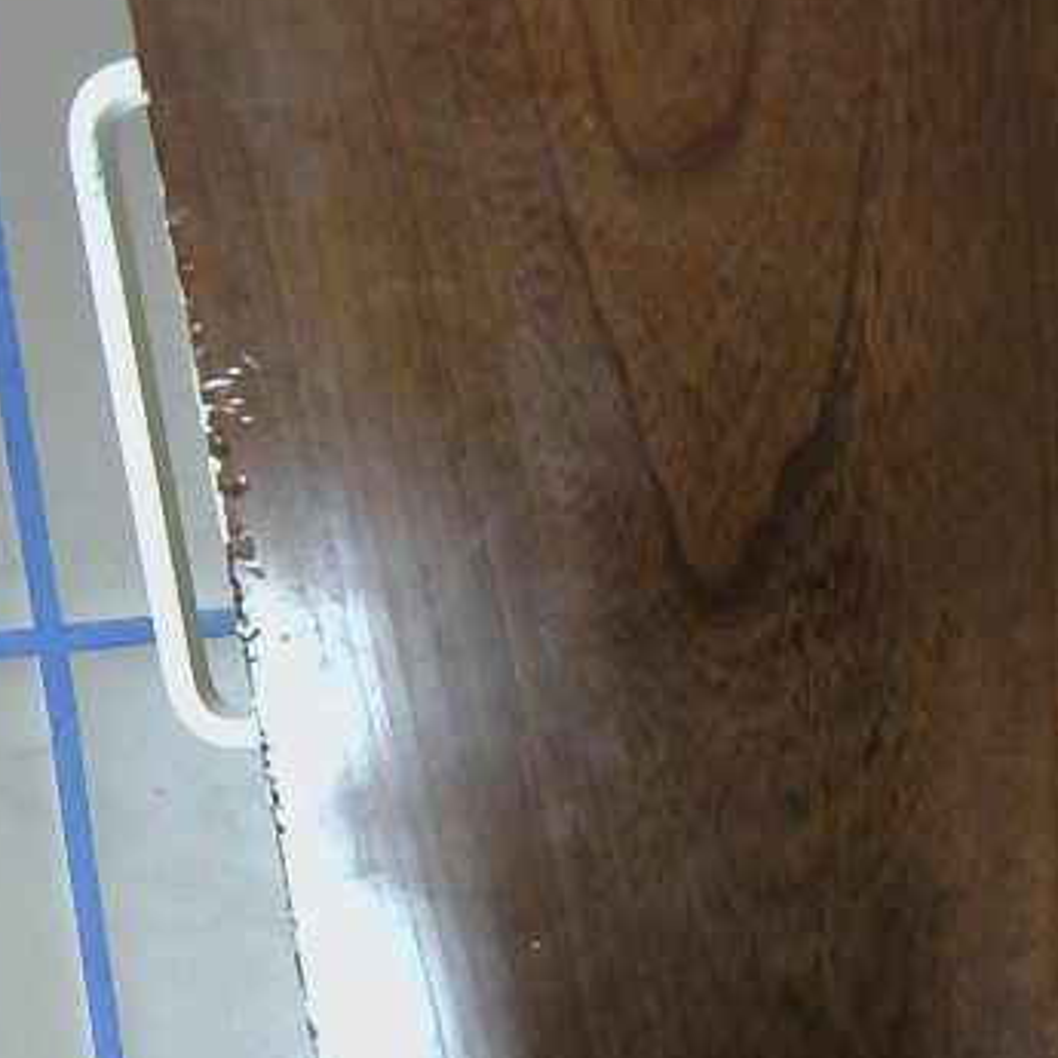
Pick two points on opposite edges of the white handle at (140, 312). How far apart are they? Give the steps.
True size ≈ 16.7 cm
Edges: (99, 72), (215, 743)
Apparent size = √((215 − 99)² + (743 − 72)²) = 681 px
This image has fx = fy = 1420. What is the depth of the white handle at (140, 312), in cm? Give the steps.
Depth = focal length × true size ÷ apparent size = 1420 × 16.7 ÷ 681 = 34.8 cm
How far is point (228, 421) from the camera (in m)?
0.29
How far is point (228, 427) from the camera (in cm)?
29.5
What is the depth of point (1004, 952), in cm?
31.1
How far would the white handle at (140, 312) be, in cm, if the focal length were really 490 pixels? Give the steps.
Depth = focal length × true size ÷ apparent size = 490 × 16.7 ÷ 681 = 12.0 cm
